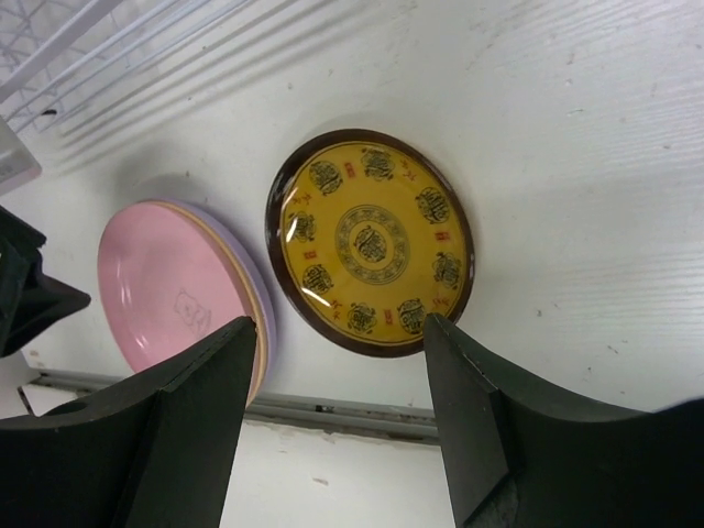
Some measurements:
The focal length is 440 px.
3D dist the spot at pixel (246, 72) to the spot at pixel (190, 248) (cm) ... 14.5
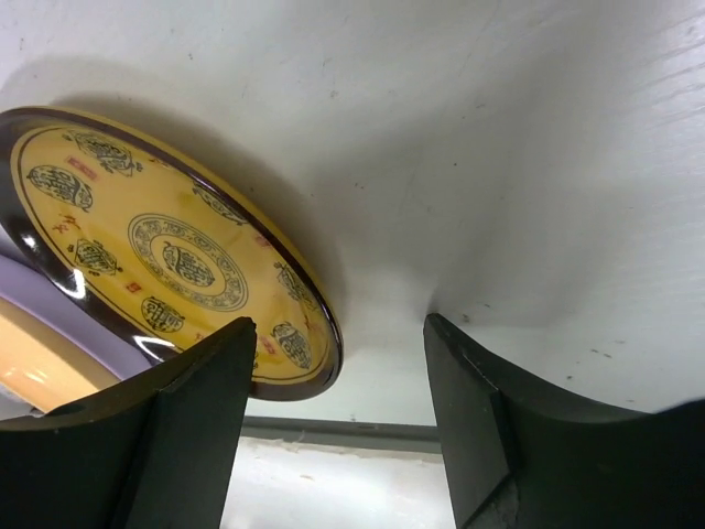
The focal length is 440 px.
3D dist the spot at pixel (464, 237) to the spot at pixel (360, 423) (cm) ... 15.7
